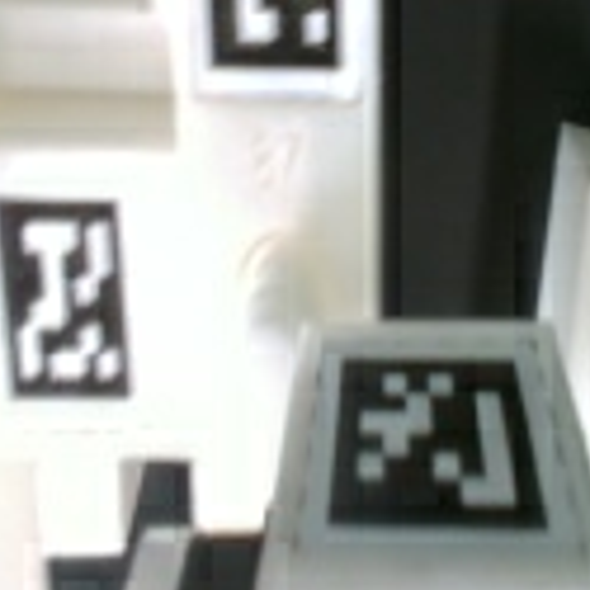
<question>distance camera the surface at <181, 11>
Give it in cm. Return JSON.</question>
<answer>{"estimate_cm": 10.8}</answer>
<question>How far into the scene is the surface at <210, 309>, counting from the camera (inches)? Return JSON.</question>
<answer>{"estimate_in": 4.7}</answer>
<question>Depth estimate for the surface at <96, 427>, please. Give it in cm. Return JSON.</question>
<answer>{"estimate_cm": 12.6}</answer>
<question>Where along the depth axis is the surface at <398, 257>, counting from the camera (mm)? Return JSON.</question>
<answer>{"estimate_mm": 221}</answer>
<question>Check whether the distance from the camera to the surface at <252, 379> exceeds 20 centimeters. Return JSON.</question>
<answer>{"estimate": false}</answer>
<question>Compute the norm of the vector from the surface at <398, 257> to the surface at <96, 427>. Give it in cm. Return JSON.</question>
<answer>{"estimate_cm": 11.6}</answer>
